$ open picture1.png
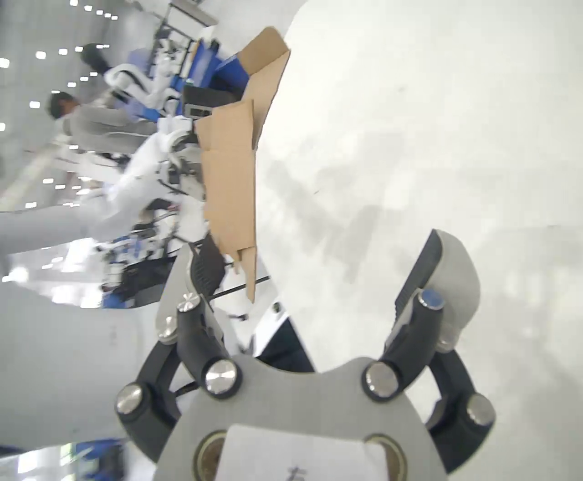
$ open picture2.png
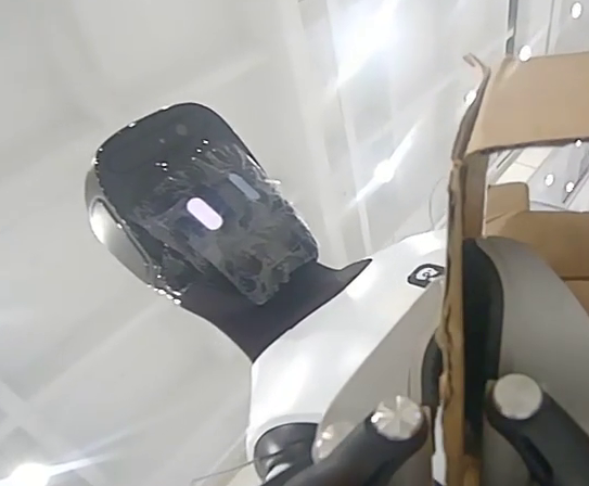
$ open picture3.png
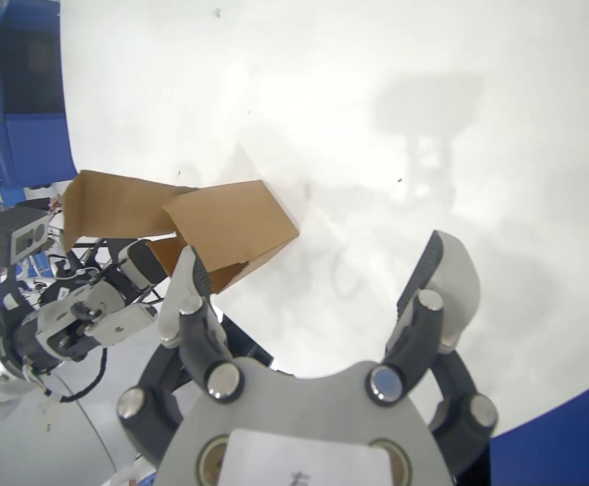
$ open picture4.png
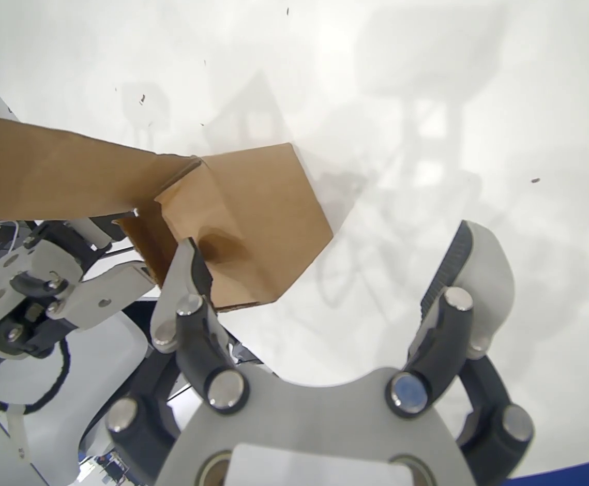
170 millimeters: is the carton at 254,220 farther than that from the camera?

Nope.

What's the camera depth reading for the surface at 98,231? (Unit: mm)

About 207 millimeters.

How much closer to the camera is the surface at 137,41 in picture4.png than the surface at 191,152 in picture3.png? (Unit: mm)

101 millimeters.

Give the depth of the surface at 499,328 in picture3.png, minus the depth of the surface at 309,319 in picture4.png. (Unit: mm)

-68 millimeters.

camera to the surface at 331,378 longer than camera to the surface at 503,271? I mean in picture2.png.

Yep.

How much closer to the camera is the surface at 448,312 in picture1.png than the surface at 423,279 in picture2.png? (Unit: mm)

331 millimeters.

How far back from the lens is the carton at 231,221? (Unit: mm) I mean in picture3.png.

About 191 millimeters.

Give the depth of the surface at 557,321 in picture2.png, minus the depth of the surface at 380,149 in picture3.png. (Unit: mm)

-83 millimeters.

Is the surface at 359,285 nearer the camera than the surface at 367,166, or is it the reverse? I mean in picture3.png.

The surface at 367,166.

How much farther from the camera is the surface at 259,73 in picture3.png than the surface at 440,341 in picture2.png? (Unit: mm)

109 millimeters.

